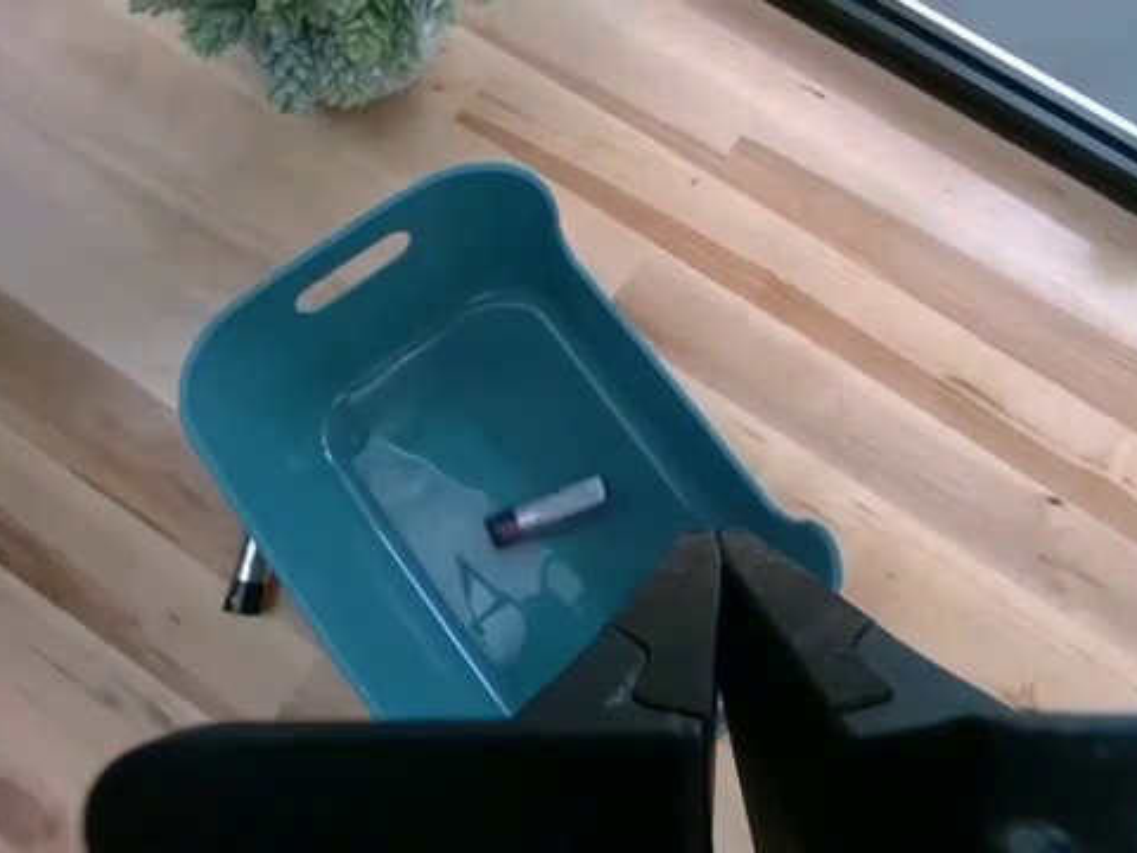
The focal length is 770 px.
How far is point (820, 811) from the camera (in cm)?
6.0
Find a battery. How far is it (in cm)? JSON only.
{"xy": [574, 498], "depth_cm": 32.3}
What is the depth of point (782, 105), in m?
0.37
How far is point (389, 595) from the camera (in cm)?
30.8
